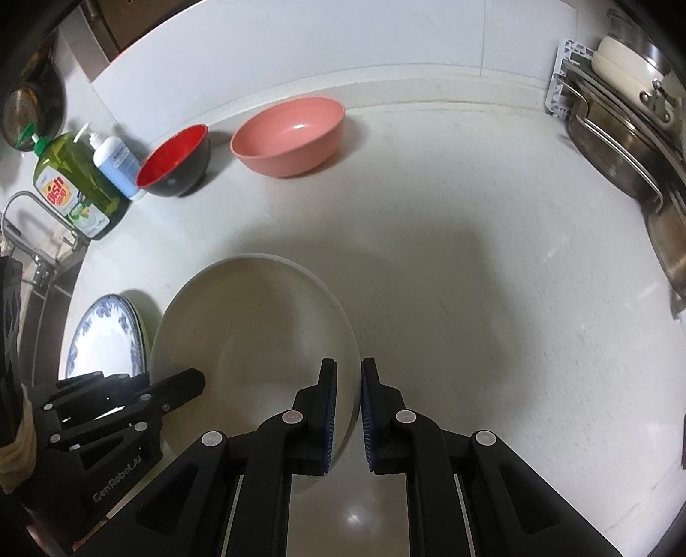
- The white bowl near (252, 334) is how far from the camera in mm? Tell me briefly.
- About 157 mm.
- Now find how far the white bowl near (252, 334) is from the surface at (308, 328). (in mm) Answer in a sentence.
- It's about 38 mm.
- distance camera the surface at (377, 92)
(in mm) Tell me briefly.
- About 283 mm.
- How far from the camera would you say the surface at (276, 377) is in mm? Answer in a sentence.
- The camera is 152 mm from the surface at (276, 377).
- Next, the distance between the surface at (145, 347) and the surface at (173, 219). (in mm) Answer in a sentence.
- That's roughly 176 mm.
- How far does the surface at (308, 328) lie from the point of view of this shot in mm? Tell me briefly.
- 151 mm or so.
